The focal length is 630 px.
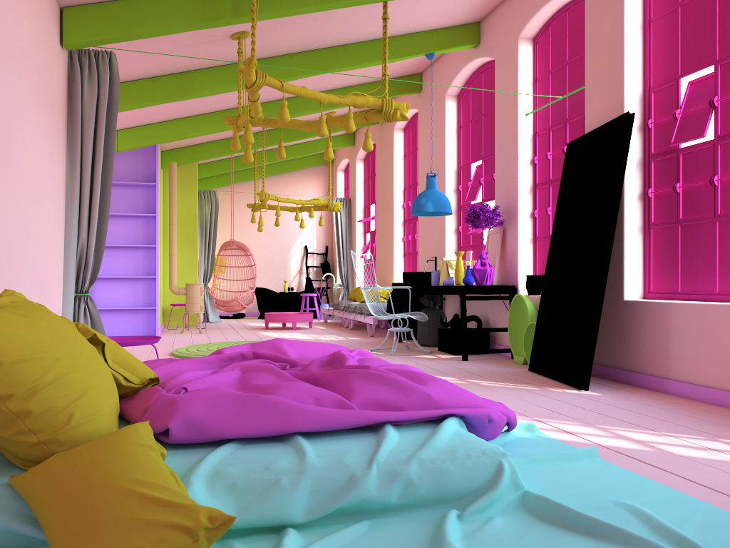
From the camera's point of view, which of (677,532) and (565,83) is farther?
(565,83)

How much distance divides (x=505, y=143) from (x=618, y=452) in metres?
4.84

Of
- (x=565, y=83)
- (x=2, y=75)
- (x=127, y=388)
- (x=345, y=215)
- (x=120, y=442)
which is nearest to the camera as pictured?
(x=120, y=442)

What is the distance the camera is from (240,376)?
3141mm

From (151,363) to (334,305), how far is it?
8.88 meters

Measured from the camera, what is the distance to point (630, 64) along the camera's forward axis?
5367 millimetres

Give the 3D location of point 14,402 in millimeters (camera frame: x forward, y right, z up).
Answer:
(2074, -1149, -398)

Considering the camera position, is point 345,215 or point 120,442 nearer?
point 120,442

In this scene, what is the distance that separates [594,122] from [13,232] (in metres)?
4.75

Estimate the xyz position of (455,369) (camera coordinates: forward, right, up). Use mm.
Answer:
(6151, 877, -862)

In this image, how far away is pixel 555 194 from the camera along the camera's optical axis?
6.72 metres

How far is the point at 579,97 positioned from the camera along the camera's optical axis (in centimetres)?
632

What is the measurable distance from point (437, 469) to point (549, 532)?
442mm

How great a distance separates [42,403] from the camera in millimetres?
2112

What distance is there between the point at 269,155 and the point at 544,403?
32.9 ft

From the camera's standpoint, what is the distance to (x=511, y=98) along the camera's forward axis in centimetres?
719

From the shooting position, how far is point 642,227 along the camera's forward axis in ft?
17.7

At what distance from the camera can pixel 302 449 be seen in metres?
2.38

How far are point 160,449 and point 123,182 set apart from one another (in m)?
8.18

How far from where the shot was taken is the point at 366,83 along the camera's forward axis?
966cm

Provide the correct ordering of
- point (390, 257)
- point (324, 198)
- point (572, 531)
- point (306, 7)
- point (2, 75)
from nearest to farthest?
1. point (572, 531)
2. point (2, 75)
3. point (306, 7)
4. point (390, 257)
5. point (324, 198)

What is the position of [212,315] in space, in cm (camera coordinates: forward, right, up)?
(1315, -318, -70)

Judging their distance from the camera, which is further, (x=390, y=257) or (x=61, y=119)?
(x=390, y=257)
